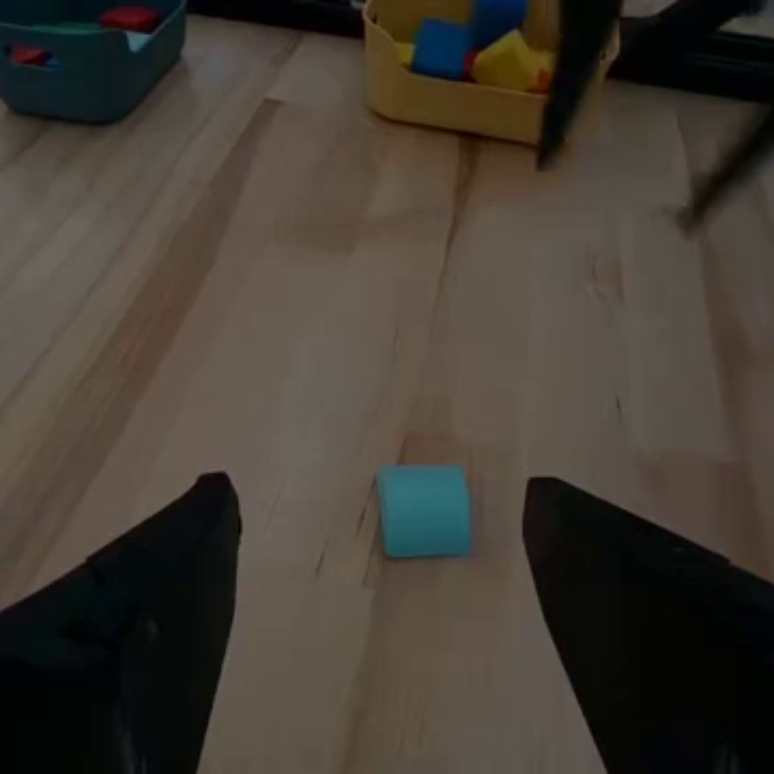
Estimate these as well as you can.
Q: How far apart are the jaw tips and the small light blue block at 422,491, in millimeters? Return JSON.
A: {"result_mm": 137}
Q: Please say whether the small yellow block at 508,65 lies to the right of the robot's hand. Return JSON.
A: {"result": true}
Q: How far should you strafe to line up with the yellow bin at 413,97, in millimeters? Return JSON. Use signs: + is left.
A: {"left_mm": -41}
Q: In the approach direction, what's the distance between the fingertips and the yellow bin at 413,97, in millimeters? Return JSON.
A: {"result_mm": 372}
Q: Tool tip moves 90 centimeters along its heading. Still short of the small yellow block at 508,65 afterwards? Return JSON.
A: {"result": false}
